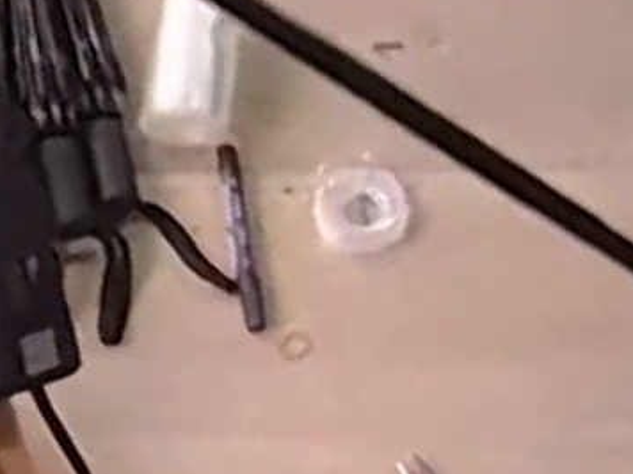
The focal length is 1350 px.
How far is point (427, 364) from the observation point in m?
0.852

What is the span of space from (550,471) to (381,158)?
0.227 metres

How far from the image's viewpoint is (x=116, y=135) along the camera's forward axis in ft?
2.936

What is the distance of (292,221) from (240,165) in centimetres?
5.2

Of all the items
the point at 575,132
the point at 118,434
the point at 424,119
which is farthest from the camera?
the point at 575,132

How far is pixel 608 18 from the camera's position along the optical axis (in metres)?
0.952

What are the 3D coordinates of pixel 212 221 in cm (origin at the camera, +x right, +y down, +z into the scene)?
(-6.9, -1.1, 88.6)

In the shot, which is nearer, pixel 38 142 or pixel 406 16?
pixel 38 142

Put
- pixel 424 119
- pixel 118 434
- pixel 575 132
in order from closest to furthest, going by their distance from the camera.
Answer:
1. pixel 424 119
2. pixel 118 434
3. pixel 575 132

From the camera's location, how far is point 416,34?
95.7 centimetres

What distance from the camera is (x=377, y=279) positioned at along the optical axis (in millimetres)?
872

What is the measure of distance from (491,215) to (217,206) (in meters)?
0.178

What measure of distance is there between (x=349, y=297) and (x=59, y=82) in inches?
9.28

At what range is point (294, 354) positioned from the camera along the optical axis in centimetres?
85.9

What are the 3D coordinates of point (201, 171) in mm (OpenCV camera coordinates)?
(-77, -44, 896)

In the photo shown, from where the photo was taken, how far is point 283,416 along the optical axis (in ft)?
2.770

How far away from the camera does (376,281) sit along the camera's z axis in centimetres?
87.1

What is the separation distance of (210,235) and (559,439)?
0.256m

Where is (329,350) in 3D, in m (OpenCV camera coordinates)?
(0.008, 0.072, 0.860)

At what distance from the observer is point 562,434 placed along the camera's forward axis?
839mm

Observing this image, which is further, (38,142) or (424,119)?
(38,142)

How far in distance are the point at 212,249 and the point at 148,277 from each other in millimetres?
46
